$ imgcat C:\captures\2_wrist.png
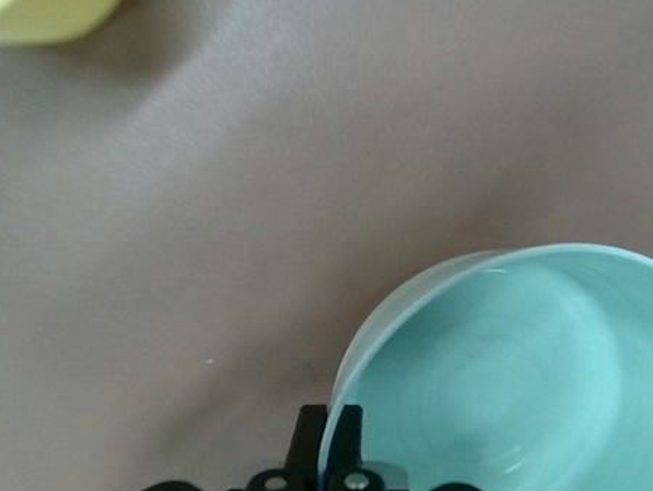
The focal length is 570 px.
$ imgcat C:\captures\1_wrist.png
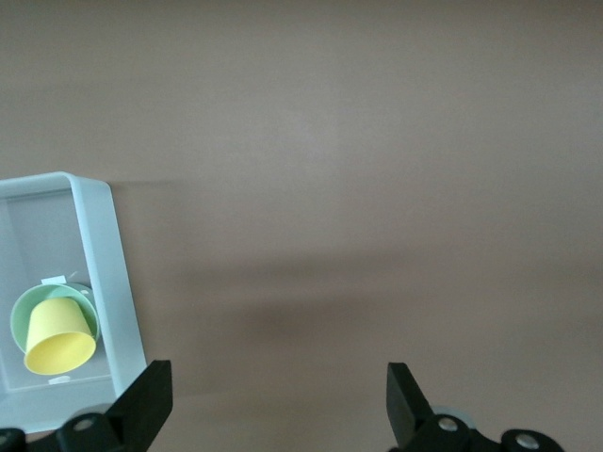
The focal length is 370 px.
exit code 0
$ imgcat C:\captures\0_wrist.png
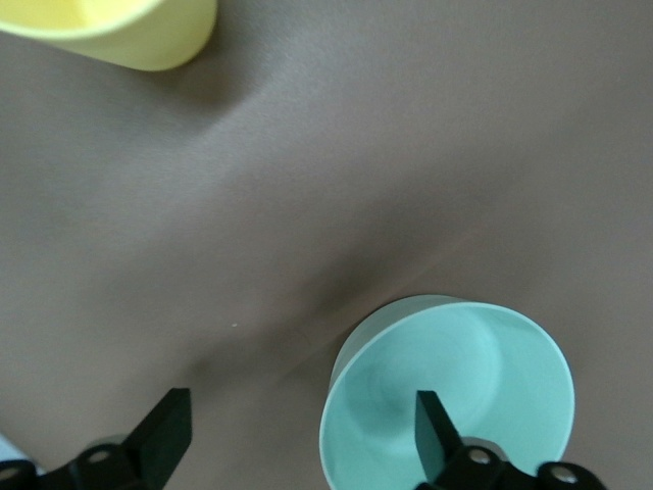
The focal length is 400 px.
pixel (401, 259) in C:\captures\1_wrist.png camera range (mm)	525
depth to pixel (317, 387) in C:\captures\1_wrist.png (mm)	558
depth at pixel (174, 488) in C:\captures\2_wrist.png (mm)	116
